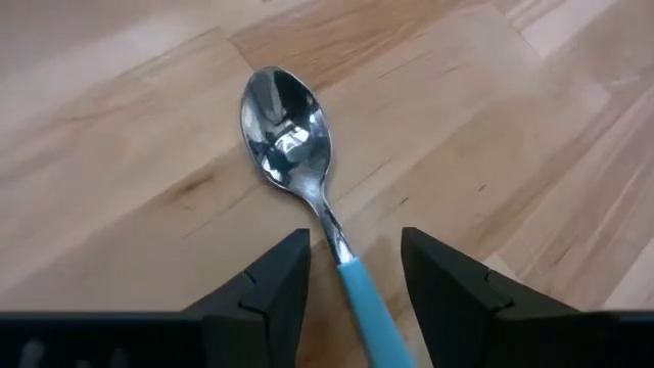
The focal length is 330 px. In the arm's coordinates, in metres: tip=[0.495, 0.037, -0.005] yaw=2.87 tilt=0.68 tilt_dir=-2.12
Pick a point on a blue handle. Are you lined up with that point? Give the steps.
Blue handle: pixel (370, 317)
Where the gripper would land if lowered straight down: (359, 244)
Error right in the image: about 0.000 m
Error up in the image: about -0.022 m
Image right, in the arm's axes = (cos(yaw), sin(yaw)) = (cos(2.87), sin(2.87)) = (-0.963, 0.268)
Image up, in the arm's axes = (-sin(yaw), cos(yaw)) = (-0.268, -0.963)
Move = error right * image right + error up * image up = 0.000 * (-0.963, 0.268) + (-0.022) * (-0.268, -0.963) = (0.006, 0.021) m
Goal = tip + move = (0.495, 0.037) + (0.006, 0.021) = (0.501, 0.058) m
Distance to move = sqrt(0.006^2 + 0.021^2) = 0.022 m
Lined up (within 0.02 m)? 0.022 >= 0.02, so no
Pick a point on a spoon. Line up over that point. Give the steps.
Spoon: pixel (306, 194)
Where the gripper would land if lowered straight down: (359, 244)
Error right in the image: about -0.019 m
Error up in the image: about 0.013 m
Image right, in the arm's axes = (cos(yaw), sin(yaw)) = (cos(2.87), sin(2.87)) = (-0.963, 0.268)
Image up, in the arm's axes = (-sin(yaw), cos(yaw)) = (-0.268, -0.963)
Move = error right * image right + error up * image up = -0.019 * (-0.963, 0.268) + 0.013 * (-0.268, -0.963) = (0.015, -0.018) m
Goal = tip + move = (0.495, 0.037) + (0.015, -0.018) = (0.510, 0.019) m
Distance to move = sqrt(0.015^2 + (-0.018)^2) = 0.023 m
Lined up before moving (within 0.02 m)? 0.023 >= 0.02, so no
